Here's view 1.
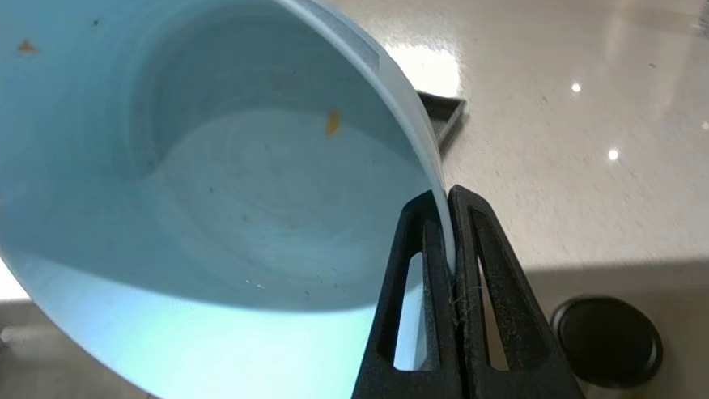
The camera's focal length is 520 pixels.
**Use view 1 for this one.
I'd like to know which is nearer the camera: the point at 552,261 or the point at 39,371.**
The point at 552,261, I think.

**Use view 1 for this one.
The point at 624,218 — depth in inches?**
15.7 in, roughly.

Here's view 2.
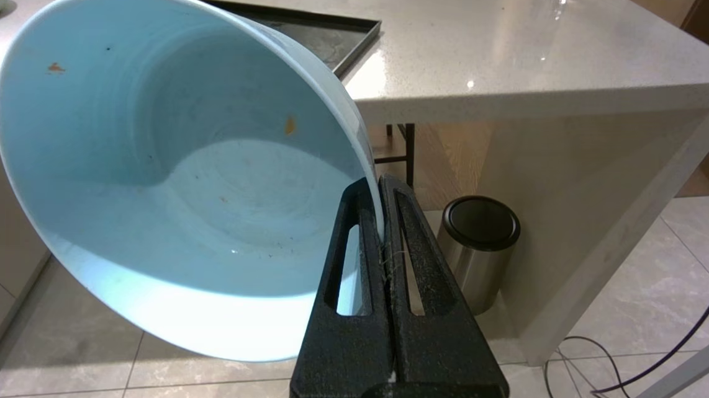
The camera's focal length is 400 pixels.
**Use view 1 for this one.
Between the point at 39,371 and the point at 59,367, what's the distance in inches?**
Just about 1.9 in.

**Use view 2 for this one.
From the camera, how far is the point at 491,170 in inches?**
Estimated at 50.8 in.

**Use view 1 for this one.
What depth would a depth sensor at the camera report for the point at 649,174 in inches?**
It's roughly 17.2 in from the lens.

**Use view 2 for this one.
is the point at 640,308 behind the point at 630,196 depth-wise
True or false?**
True

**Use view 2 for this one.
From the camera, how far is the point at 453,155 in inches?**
Somewhere near 72.5 in.

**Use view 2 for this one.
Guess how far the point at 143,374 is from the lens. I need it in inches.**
Somewhere near 42.6 in.

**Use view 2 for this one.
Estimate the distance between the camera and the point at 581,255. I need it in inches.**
The point at 581,255 sits about 33.6 in away.

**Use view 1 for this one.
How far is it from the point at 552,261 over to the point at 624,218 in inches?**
They're about 3.2 in apart.

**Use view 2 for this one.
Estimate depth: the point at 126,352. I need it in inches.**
It's roughly 44.4 in from the lens.

